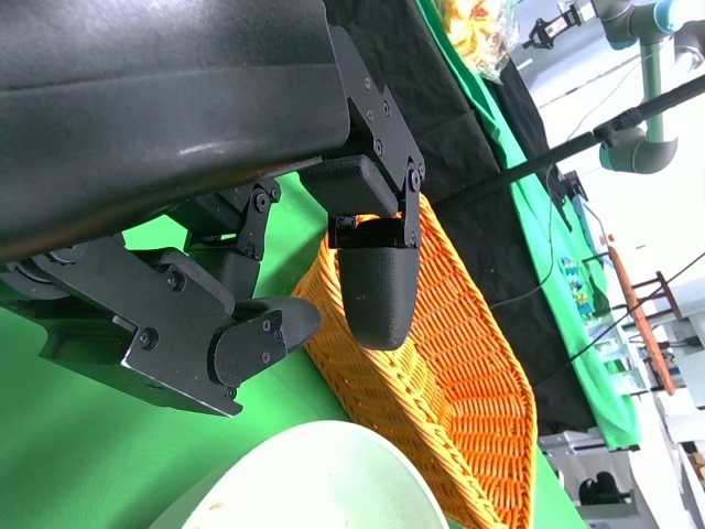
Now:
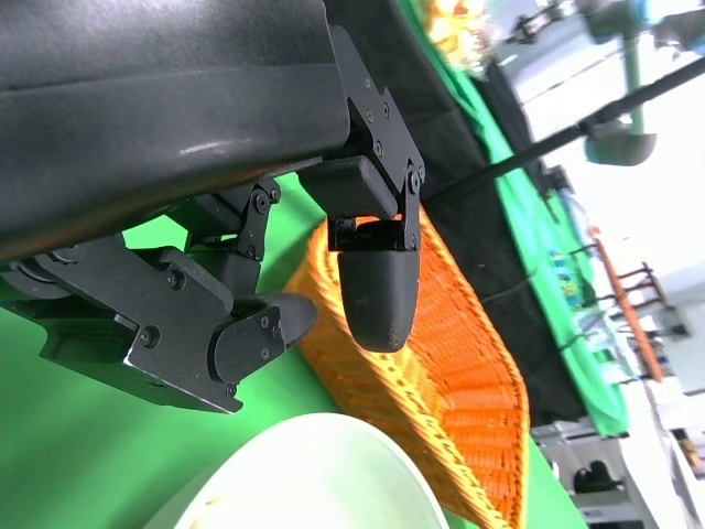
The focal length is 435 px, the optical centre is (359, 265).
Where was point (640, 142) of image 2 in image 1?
[657, 150]
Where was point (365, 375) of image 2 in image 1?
[372, 380]
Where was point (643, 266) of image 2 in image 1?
[658, 275]
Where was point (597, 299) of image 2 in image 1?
[609, 308]
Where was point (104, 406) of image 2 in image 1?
[108, 405]
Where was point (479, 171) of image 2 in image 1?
[493, 175]
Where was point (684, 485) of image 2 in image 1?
[693, 499]
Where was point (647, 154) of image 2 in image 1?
[664, 162]
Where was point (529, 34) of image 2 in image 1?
[546, 38]
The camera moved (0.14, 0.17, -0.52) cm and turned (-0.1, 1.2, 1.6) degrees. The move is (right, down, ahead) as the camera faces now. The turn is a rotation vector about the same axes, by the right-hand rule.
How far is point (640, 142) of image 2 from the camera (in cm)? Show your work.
Match in image 1: (657, 150)
Lens distortion: small
Without the rotation = (657, 150) rotated by (0.1, -1.2, -1.6) degrees = (641, 143)
Disparity in x = 641 − 640 = 1 px, too small to triangulate
Depth ≈ 122.9 cm
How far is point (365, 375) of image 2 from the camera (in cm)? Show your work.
Match in image 1: (372, 380)
Lens distortion: small
Without the rotation = (372, 380) rotated by (0.1, -1.2, -1.6) degrees = (366, 379)
Disparity in y = 379 − 375 = 4 px, too small to triangulate
Depth ≈ 30.1 cm
